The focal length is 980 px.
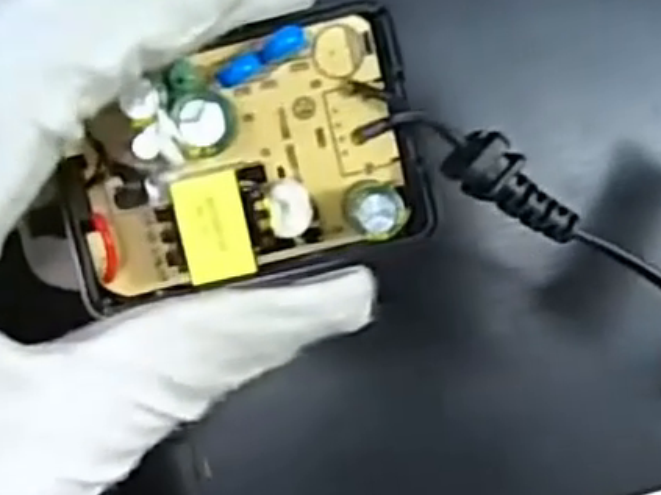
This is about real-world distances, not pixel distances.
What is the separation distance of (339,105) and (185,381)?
0.050 metres

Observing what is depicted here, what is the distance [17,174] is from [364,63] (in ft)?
0.193

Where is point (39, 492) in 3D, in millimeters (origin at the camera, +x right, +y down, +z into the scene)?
(-44, 37, 147)

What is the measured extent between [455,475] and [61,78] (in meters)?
0.140

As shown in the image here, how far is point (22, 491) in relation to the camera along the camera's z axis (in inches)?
5.74

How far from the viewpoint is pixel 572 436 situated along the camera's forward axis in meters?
0.220

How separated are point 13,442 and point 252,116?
61 millimetres

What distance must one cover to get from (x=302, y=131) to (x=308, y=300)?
27 mm

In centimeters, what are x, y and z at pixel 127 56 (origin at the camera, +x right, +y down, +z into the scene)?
(-2.5, -2.4, 12.1)

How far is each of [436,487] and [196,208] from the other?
10.8 centimetres

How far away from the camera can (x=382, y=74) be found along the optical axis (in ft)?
0.509

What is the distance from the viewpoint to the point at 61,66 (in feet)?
0.385

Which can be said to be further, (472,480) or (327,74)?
(472,480)

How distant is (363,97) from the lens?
0.155 metres

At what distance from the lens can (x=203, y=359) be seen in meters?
0.151

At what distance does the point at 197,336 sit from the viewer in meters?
0.149

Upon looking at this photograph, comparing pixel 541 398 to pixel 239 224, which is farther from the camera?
pixel 541 398

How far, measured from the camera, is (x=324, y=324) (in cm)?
15.5

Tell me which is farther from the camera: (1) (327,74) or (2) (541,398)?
(2) (541,398)

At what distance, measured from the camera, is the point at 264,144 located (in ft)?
0.507

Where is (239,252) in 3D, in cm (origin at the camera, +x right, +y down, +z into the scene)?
(-1.3, 0.1, 14.3)
